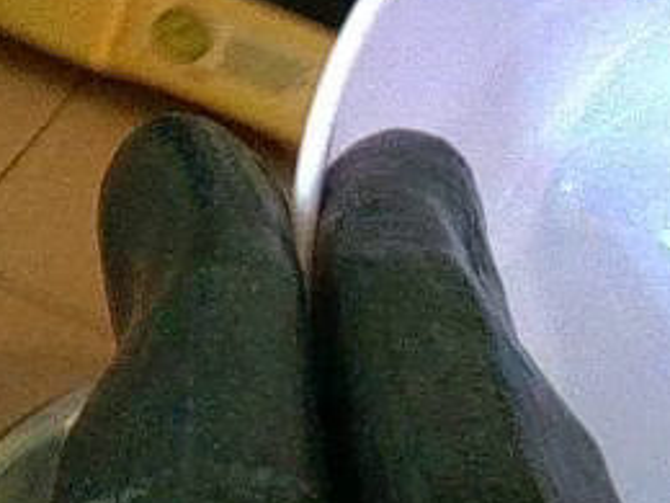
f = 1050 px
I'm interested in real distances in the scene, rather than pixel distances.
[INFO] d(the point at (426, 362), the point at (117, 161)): 49mm
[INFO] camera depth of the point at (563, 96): 150mm
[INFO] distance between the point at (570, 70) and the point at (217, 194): 78mm
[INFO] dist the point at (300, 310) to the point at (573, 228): 91mm
